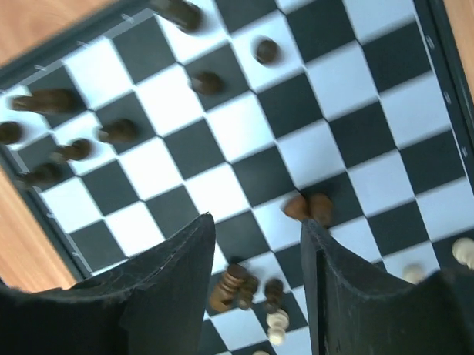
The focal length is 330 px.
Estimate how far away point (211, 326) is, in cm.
26.7
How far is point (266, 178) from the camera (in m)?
0.228
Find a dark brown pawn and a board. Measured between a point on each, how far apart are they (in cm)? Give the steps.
Dark brown pawn: pixel (48, 102), depth ~ 20.4 cm
Board: pixel (341, 122), depth ~ 21.4 cm
Gap across the image ~ 18.4 cm
Depth gap = 21.4 - 20.4 = 1.0 cm
Straight-line distance = sqrt(gap across the image**2 + depth gap**2) = sqrt(18.4**2 + 1.0**2) = 18.4 cm
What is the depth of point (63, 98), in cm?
21.7
